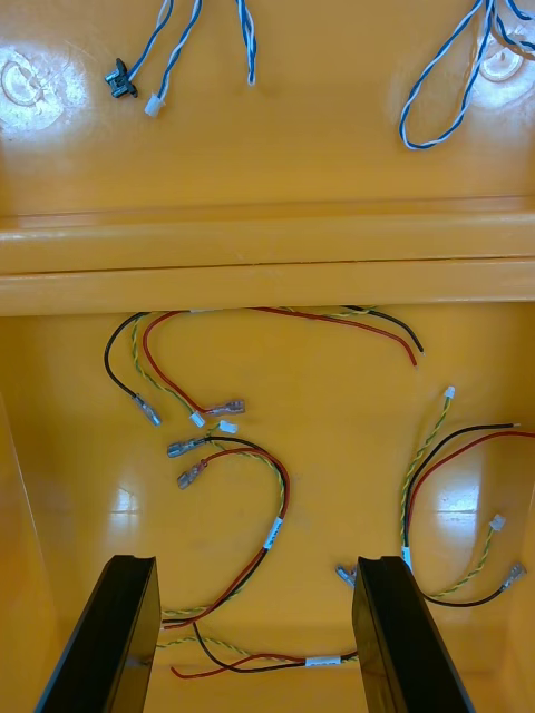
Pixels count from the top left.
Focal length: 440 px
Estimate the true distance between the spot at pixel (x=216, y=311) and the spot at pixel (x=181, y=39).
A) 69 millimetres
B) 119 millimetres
B
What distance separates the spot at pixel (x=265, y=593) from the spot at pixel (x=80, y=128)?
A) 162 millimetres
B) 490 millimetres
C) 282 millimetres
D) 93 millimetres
C
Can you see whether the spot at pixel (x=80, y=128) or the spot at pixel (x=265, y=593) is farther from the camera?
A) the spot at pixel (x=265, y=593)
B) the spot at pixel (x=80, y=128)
A
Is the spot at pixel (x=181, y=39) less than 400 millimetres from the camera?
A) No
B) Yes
B
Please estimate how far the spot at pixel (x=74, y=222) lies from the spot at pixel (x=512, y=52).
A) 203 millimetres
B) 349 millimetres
A
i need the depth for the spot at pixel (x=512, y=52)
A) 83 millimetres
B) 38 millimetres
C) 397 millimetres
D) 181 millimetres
D
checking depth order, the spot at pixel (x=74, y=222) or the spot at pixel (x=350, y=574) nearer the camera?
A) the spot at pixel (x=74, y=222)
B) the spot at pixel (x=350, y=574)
A
